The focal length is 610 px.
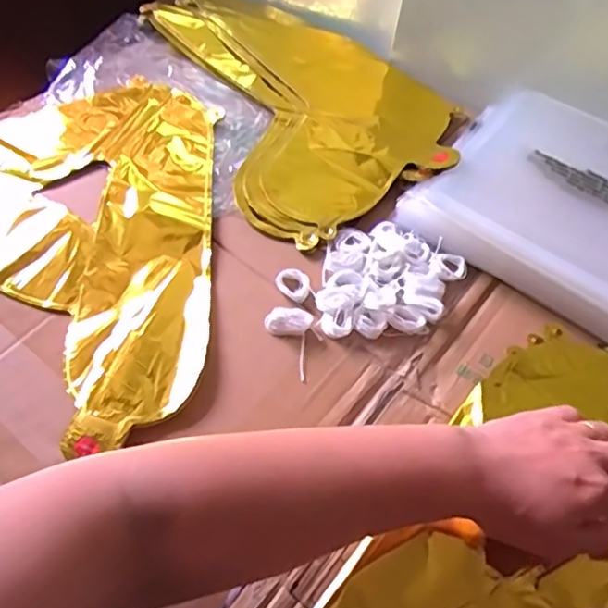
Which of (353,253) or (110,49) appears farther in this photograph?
(110,49)

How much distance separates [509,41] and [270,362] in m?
0.41

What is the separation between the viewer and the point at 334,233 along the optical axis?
547 mm

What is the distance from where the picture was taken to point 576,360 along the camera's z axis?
494 mm

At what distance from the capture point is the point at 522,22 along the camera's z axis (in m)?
0.61

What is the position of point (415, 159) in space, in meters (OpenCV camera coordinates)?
(0.105, -0.139, 0.593)

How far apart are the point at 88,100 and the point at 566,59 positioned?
500 millimetres

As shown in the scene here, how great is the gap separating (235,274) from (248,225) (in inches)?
2.20

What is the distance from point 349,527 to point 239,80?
0.52 metres

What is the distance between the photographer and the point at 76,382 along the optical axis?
440 mm

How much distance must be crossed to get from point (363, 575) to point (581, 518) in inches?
5.22

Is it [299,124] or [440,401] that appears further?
[299,124]

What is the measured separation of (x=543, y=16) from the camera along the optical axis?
0.61m

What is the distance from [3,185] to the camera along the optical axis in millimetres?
534

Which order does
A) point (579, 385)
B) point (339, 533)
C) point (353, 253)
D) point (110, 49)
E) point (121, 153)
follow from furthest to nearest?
point (110, 49), point (121, 153), point (353, 253), point (579, 385), point (339, 533)

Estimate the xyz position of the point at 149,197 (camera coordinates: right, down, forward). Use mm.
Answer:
(-146, -100, 562)

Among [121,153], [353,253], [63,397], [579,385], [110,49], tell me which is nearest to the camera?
[63,397]

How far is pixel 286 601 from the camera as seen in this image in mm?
385

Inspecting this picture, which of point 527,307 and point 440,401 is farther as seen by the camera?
point 527,307

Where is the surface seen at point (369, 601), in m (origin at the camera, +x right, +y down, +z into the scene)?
(0.038, 0.180, 0.382)

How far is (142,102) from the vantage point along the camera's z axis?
0.66 meters

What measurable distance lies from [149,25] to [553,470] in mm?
655

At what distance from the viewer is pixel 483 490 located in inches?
14.20
